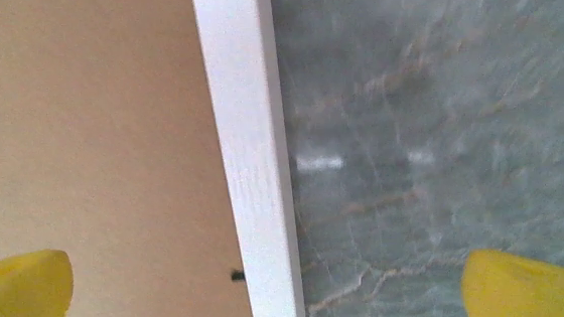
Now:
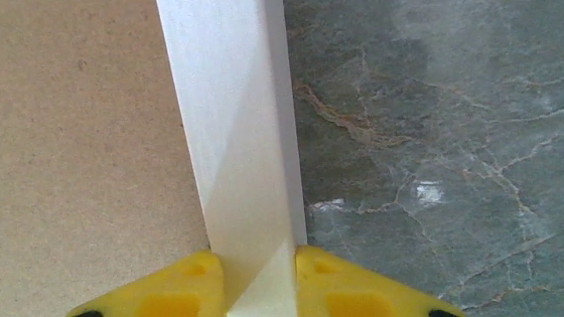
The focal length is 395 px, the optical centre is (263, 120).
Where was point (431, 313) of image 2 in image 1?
on the gripper
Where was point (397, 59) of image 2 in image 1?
out of view
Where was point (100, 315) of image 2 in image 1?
on the gripper
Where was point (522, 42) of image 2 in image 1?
out of view
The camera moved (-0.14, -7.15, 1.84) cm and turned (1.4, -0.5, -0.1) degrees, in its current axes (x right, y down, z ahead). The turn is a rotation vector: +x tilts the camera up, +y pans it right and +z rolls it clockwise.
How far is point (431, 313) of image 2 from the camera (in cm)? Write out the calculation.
Match in image 1: it moves with the camera, so can't triangulate
Estimated depth: about 6.3 cm
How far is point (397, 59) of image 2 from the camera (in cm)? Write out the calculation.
Match in image 1: out of view, so can't triangulate
Estimated depth: about 8.9 cm
